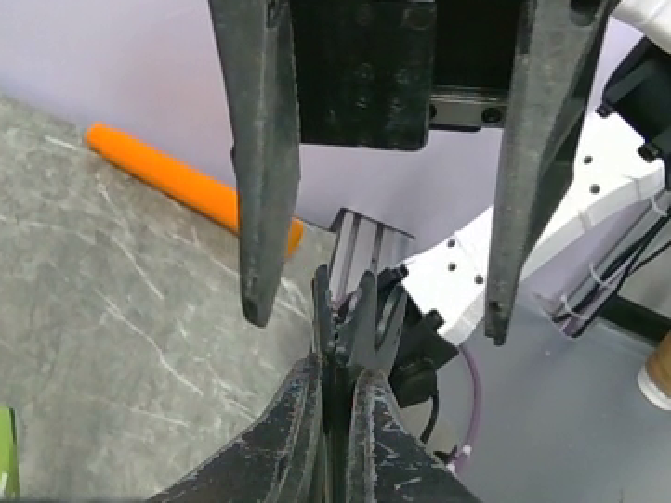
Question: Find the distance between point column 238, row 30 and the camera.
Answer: Roughly 17.5 cm from the viewpoint.

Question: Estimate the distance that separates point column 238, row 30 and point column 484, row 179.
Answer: Just about 65.6 cm.

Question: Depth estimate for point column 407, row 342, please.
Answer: Roughly 51.6 cm.

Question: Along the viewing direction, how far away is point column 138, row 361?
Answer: It's about 58.8 cm away.

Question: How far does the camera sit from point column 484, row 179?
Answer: I'd estimate 80.3 cm.

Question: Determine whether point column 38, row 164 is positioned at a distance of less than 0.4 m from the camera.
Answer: no

